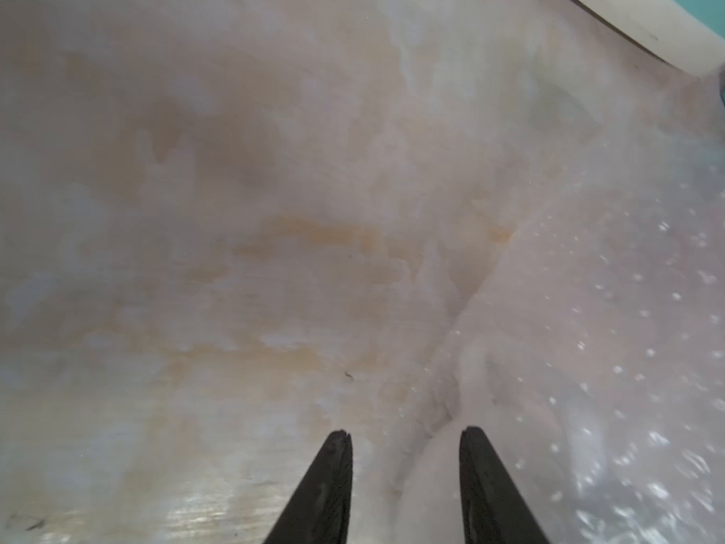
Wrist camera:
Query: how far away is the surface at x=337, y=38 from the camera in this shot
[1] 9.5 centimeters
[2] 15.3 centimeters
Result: [2]
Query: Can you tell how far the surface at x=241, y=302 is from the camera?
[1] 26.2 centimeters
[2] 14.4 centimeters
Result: [2]
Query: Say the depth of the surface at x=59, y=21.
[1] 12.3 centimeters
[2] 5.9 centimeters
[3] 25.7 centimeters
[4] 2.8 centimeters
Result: [1]
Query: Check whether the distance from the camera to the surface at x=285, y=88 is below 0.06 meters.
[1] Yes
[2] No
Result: [2]
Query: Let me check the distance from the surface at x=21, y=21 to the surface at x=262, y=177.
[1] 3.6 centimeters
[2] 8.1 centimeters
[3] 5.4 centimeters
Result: [2]
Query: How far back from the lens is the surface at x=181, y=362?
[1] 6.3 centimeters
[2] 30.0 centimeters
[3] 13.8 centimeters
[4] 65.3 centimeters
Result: [3]
